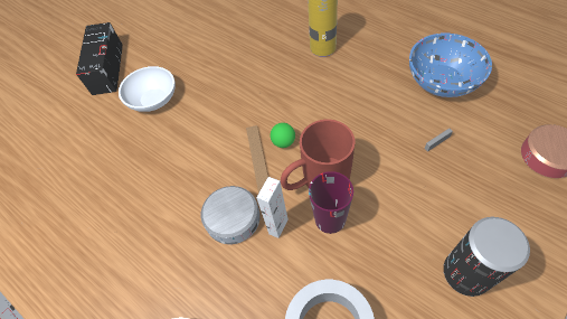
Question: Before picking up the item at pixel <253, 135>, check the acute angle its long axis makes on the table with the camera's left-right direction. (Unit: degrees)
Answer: 79

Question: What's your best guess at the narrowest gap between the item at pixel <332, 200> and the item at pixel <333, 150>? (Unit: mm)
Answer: 7

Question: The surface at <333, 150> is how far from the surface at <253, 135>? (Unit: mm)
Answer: 148

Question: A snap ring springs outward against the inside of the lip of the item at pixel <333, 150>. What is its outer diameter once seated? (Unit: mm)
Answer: 72

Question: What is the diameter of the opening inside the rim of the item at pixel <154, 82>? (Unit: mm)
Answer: 96

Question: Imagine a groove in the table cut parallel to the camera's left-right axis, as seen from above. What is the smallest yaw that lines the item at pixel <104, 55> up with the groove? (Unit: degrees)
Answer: 83

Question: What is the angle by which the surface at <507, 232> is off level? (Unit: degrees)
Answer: 0

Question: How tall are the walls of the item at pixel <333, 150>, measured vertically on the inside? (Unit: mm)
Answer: 95

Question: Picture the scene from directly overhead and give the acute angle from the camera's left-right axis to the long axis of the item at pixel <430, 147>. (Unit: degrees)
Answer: 33

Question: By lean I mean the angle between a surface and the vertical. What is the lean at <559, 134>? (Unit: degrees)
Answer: 90

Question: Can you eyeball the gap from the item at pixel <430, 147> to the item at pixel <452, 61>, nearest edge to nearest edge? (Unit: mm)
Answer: 59

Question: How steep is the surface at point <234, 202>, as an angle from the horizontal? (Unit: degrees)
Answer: 0

